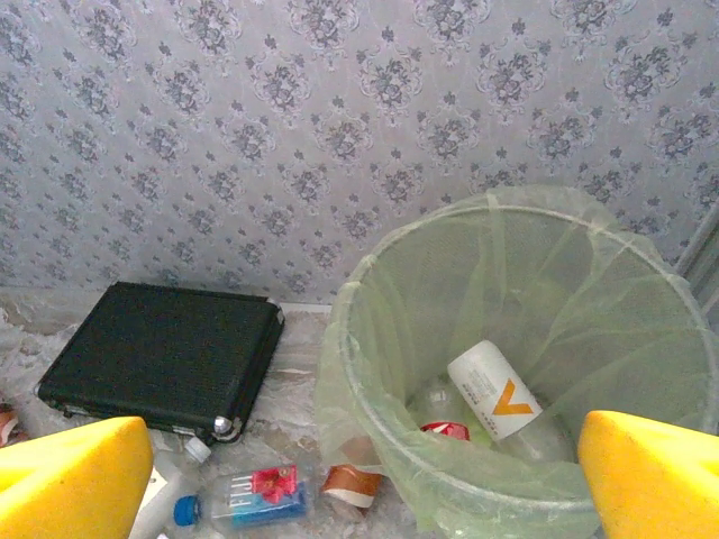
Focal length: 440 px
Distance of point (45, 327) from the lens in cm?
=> 75.5 centimeters
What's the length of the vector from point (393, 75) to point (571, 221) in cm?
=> 22.0 centimeters
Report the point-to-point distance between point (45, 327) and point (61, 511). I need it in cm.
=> 85.3 centimeters
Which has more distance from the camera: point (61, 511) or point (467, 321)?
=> point (467, 321)
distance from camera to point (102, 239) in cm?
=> 70.3 centimeters
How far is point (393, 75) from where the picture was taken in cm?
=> 43.4 centimeters
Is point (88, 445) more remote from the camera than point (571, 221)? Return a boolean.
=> false
